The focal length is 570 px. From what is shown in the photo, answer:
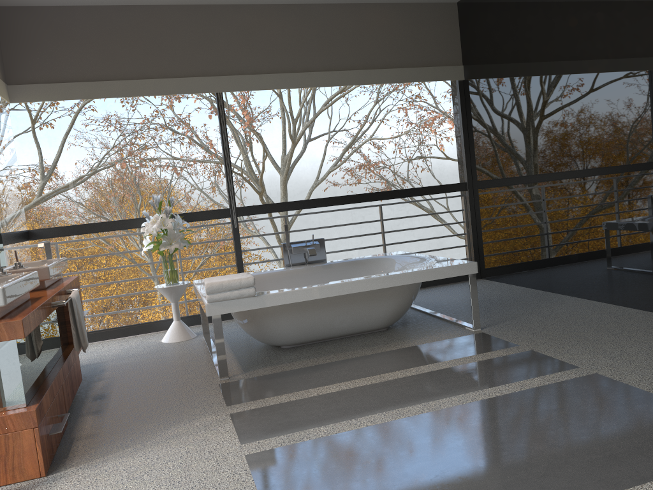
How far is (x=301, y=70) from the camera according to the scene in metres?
5.59

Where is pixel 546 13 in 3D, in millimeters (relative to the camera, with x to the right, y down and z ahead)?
(1856, -1906, 4778)

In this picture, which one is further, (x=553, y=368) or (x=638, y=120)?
(x=638, y=120)

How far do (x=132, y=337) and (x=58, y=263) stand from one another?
1.56 meters

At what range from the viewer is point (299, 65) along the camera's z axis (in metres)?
5.59

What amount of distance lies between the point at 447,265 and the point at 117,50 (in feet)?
11.5

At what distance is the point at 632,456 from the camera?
212cm

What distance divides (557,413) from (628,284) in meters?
2.17

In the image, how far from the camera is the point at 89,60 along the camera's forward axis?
5.04 m

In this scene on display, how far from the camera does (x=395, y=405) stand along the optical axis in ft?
9.44

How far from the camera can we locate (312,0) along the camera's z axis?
5524mm

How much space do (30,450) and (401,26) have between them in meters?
5.07

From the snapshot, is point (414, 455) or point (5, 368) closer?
point (414, 455)

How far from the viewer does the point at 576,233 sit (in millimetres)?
4763

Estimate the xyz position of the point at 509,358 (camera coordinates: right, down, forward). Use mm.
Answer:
(1108, 721, 3430)

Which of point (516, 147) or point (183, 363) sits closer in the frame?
point (183, 363)

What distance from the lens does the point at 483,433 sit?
96.5 inches

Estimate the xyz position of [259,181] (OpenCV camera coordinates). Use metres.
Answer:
(-1.98, -1.71, 16.77)

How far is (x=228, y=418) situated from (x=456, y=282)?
3.81m

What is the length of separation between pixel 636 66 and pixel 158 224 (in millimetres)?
3831

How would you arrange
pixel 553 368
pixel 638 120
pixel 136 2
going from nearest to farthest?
1. pixel 553 368
2. pixel 638 120
3. pixel 136 2

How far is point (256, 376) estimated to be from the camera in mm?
3608

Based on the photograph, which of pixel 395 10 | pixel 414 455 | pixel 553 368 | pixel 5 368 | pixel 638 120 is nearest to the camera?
pixel 414 455
